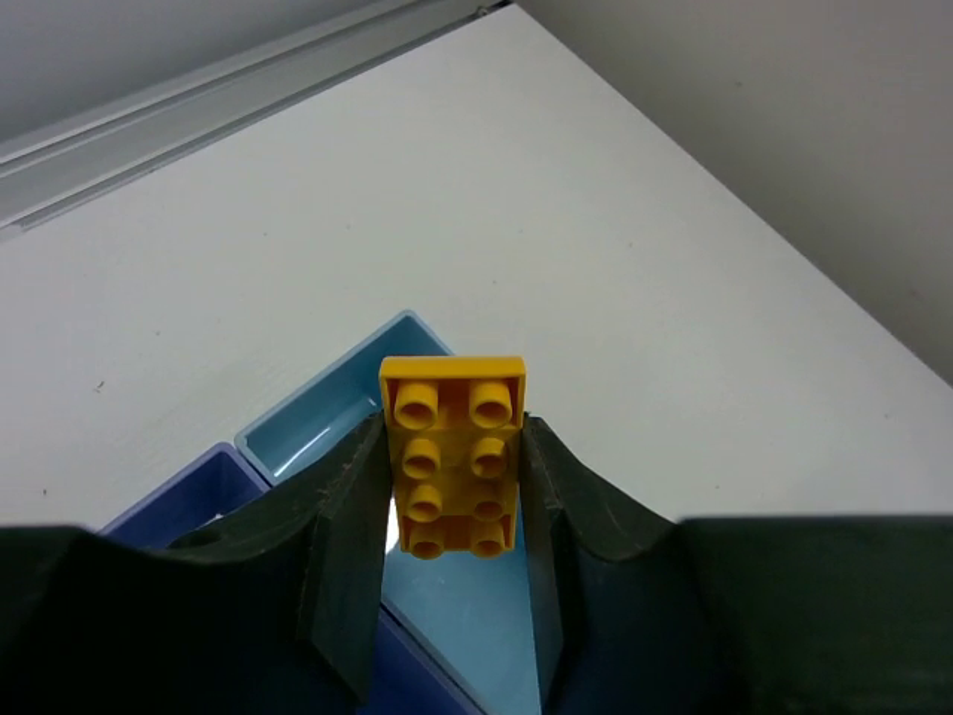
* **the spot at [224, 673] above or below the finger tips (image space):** below
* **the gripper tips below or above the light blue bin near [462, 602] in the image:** above
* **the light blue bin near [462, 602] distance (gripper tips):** 0.11 meters
